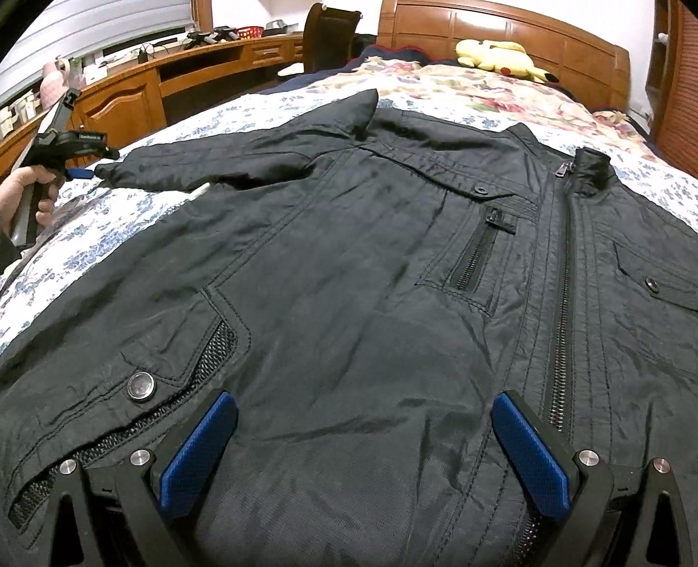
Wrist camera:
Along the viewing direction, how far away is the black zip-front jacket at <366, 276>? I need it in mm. 155 mm
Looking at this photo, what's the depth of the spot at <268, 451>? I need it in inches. 3.7 in
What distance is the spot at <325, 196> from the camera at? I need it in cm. 21.2 cm
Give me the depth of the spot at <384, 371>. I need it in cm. 11.5 cm
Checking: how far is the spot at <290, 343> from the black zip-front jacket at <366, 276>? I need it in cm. 5.2 cm
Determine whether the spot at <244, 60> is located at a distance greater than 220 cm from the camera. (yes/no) No
